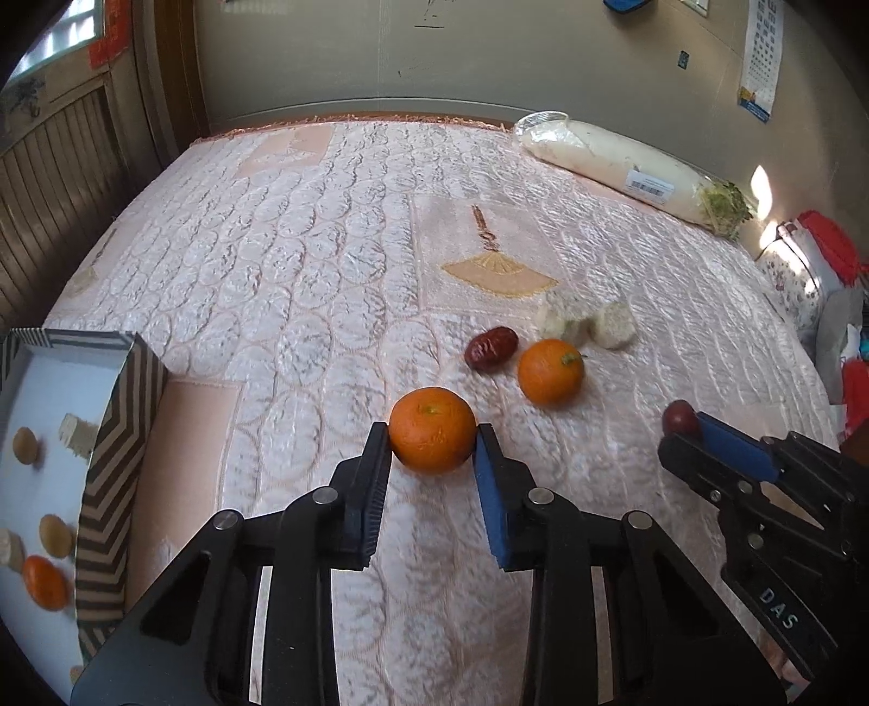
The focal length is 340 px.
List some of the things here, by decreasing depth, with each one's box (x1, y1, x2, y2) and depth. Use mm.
long white radish: [515, 114, 751, 238], 272 mm
red date: [464, 326, 519, 372], 158 mm
orange tomato: [517, 339, 584, 407], 141 mm
orange tomato: [389, 387, 476, 475], 106 mm

